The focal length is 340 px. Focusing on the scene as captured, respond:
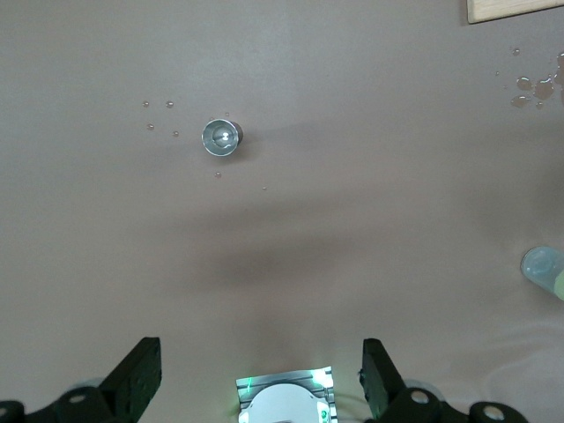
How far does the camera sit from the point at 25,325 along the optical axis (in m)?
0.628

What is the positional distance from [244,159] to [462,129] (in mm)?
373

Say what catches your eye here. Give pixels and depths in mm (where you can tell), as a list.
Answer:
- steel jigger [221,137]: 450 mm
- green sleeve [560,286]

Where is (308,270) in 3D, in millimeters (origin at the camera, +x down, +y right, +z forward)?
(103, 43, 632)

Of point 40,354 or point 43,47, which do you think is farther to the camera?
point 40,354

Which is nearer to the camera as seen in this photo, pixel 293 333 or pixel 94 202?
pixel 94 202

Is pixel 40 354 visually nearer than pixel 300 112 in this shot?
No

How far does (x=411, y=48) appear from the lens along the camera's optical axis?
1.762ft

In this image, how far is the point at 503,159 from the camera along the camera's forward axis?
1.951 feet

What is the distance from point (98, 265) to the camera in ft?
1.987

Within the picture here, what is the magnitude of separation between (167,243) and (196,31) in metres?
0.349

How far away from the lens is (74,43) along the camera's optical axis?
1.671 ft

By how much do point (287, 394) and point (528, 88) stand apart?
70.0cm

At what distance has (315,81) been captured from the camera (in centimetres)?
54.3

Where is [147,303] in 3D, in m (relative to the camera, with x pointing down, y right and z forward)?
(0.164, -0.256, 0.631)

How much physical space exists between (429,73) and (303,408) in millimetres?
643

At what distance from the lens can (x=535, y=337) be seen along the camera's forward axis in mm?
699

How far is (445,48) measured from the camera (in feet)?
1.770
